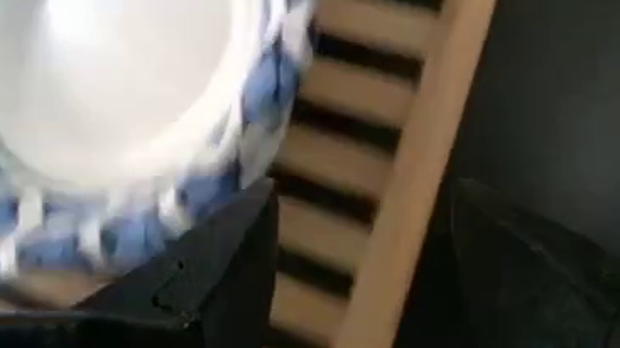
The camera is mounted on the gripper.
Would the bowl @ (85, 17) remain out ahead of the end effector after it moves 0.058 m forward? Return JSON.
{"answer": true}

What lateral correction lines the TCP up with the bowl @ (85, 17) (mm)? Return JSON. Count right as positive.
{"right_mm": -97}

